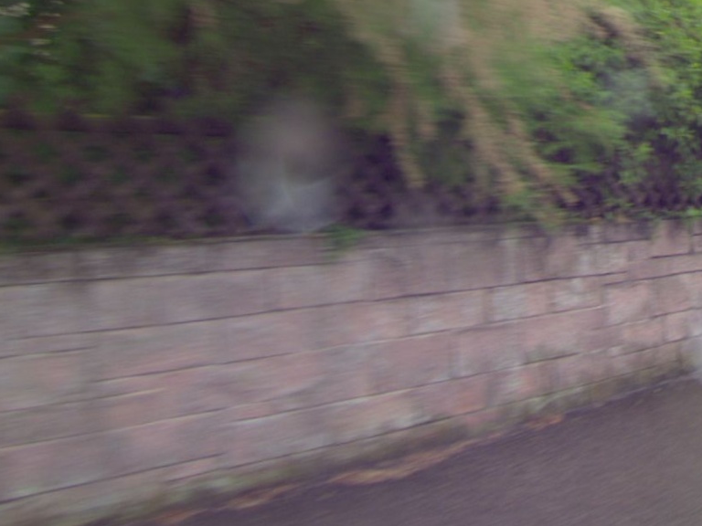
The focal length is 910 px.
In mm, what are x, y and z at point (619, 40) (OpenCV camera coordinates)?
(1663, -1331, 5408)

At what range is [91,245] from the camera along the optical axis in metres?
3.82

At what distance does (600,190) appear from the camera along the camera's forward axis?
218 inches

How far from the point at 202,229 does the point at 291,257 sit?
443 mm

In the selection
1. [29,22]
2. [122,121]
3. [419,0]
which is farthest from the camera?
[29,22]

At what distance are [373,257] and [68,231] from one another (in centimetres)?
133

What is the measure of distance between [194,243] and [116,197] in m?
0.35

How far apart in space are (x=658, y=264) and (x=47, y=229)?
376 cm

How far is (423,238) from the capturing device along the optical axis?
4.66 m

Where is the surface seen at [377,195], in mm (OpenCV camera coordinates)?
(140, -326, 4616)

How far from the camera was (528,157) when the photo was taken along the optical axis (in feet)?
16.5

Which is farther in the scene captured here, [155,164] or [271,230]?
[271,230]

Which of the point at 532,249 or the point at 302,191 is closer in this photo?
the point at 302,191

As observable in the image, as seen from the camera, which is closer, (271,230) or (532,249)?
(271,230)

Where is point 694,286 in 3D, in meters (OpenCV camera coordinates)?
(2.37, 0.18, 6.05)

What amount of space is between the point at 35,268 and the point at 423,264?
1.78 metres

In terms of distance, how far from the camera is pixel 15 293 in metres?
3.71

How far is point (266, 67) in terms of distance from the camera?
170 inches

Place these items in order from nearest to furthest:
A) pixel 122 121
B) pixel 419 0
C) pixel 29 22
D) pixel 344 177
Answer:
pixel 419 0 < pixel 122 121 < pixel 29 22 < pixel 344 177

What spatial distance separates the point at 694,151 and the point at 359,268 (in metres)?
3.14

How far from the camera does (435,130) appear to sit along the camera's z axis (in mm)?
4583

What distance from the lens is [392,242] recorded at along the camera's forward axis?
14.9ft

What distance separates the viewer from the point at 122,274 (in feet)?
12.8
